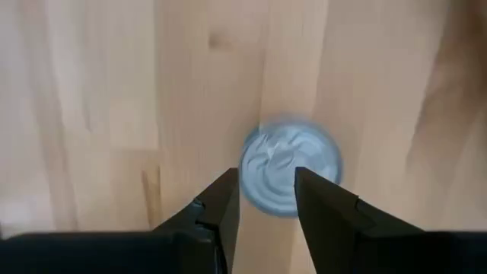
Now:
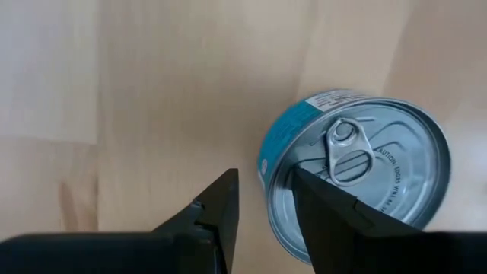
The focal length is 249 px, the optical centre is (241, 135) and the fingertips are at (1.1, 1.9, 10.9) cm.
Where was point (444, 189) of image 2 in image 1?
[341, 170]
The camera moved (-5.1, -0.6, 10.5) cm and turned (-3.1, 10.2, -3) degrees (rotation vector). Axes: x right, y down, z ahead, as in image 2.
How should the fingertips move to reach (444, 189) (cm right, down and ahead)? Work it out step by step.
Match in image 1: (341, 170)
Lens distortion: small
Corrected for the turn = (341, 170) rotated by (3.1, -10.2, 3) degrees = (291, 159)
Shift in x = 291 − 444 = -153 px
Pixels from centre = 291 − 241 = 50 px
Depth = (focal length × move right − pixels from centre × move ahead) ÷ shift = (249 × (-5.1) − 50 × 10.5) ÷ (-153) = (-1269.9 − 525) ÷ (-153) = -1794.9 ÷ (-153) = 11.7 cm
Right of the camera = (x − centre x) × depth ÷ focal length = (444 − 241) × 11.7 ÷ 249 = 9.5 cm
Down from the camera = (y − centre y) × depth ÷ focal length = (189 − 135) × 11.7 ÷ 249 = 2.5 cm
Offset = (right, down, depth) − fingertips = (9.5, 2.5, 11.7) − (1.1, 1.9, 10.9) = (8.4, 0.6, 0.8) cm
If I closed now, would that point be between the fingertips? no
